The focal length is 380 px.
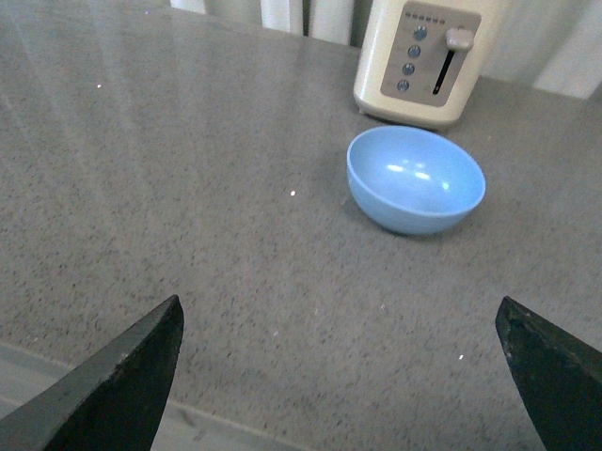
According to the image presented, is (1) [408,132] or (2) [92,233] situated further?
(1) [408,132]

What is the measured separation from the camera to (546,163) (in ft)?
1.624

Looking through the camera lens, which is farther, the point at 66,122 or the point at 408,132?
the point at 66,122

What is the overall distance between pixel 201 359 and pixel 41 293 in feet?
0.444

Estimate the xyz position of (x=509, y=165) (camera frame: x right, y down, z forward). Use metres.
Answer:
(0.269, -0.084, 0.481)

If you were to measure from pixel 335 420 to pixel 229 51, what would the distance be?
23.65 inches

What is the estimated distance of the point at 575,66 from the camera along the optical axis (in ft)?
2.064

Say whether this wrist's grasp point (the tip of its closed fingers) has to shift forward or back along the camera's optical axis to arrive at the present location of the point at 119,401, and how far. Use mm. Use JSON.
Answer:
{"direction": "back", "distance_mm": 30}

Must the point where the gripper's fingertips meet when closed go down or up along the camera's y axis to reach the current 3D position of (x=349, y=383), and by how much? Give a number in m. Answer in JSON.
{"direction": "down", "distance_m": 0.085}

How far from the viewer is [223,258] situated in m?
0.324

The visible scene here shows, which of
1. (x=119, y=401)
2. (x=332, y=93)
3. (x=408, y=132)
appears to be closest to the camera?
(x=119, y=401)

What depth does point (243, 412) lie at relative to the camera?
24.1cm

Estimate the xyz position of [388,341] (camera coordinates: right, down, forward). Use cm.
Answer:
(6.8, 8.5, 28.6)

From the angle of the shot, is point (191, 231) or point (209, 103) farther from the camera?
point (209, 103)

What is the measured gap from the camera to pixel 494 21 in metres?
0.401

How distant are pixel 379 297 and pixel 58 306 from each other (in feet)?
0.816

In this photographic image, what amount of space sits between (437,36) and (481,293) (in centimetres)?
28.6

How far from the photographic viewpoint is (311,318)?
0.293 metres

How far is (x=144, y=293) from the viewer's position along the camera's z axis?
0.956ft

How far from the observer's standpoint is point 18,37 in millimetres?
585

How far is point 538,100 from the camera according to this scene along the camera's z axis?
637mm

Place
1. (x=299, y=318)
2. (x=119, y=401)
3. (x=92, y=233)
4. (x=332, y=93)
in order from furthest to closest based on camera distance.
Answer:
(x=332, y=93), (x=92, y=233), (x=299, y=318), (x=119, y=401)

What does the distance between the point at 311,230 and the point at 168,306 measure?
0.891ft

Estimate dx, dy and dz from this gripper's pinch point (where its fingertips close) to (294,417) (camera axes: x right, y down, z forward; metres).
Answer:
(-0.013, 0.100, 0.140)

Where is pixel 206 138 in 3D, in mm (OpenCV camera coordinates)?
(-113, -111, 449)

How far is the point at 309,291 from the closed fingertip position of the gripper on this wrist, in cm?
21.1

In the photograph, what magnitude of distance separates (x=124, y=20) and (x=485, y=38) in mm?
621
